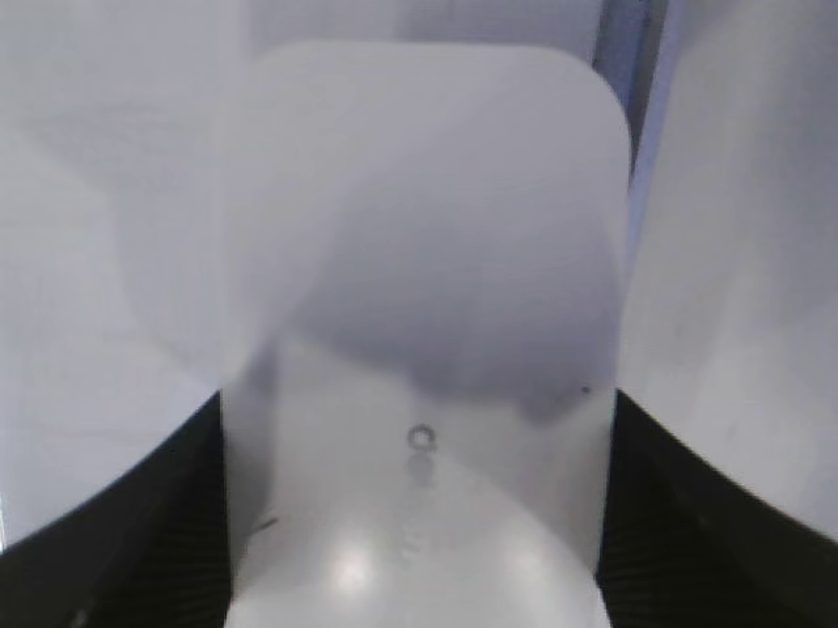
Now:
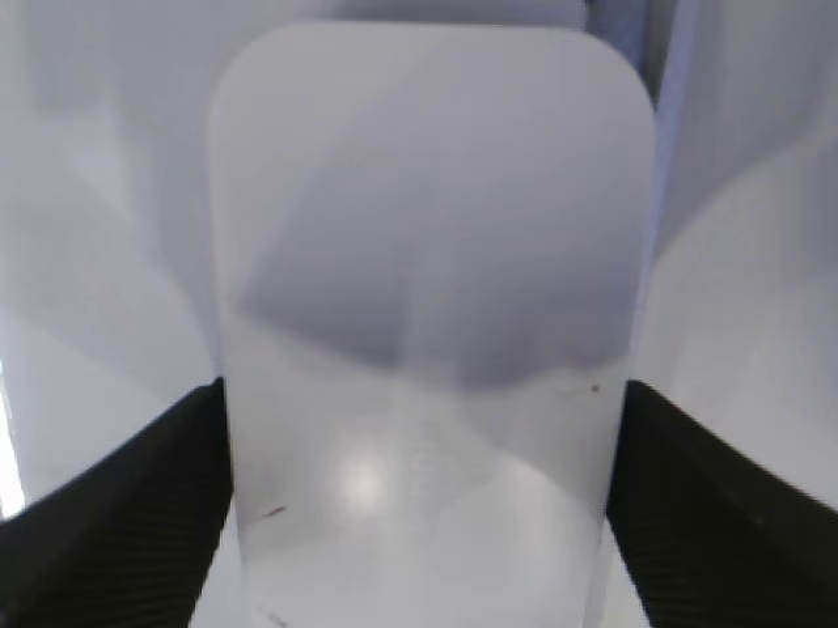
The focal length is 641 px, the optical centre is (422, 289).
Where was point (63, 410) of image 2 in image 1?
[163, 294]
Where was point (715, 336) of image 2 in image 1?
[696, 261]
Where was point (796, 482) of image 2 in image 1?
[762, 395]
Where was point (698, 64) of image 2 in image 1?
[688, 31]
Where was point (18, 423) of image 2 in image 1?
[124, 304]
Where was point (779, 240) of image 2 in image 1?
[749, 179]
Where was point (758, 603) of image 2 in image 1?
on the gripper
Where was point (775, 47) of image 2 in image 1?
[748, 20]
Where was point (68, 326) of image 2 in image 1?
[176, 221]
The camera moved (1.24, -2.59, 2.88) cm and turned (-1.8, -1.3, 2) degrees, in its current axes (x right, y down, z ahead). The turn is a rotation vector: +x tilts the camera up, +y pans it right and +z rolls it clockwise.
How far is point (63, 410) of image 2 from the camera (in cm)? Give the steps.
Match in image 1: (163, 294)
Lens distortion: small
Corrected for the turn = (163, 294) rotated by (1.8, 1.3, -2) degrees = (180, 283)
Shift in y = 283 - 410 = -127 px
Pixels from centre = 283 - 289 = -6 px
Depth = (focal length * move down - pixels from centre * move ahead) / shift = (641 * (-2.59) - (-6) * 2.88) / (-127) = (-1660.19 - (-17.28)) / (-127) = -1642.91 / (-127) = 12.9 cm
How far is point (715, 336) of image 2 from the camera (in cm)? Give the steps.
Match in image 1: (696, 261)
Lens distortion: small
Corrected for the turn = (696, 261) rotated by (1.8, 1.3, -2) degrees = (712, 230)
Shift in y = 230 - 336 = -106 px
Pixels from centre = 230 - 289 = -59 px
Depth = (focal length * move down - pixels from centre * move ahead) / shift = (641 * (-2.59) - (-59) * 2.88) / (-106) = (-1660.19 - (-169.92)) / (-106) = -1490.27 / (-106) = 14.1 cm
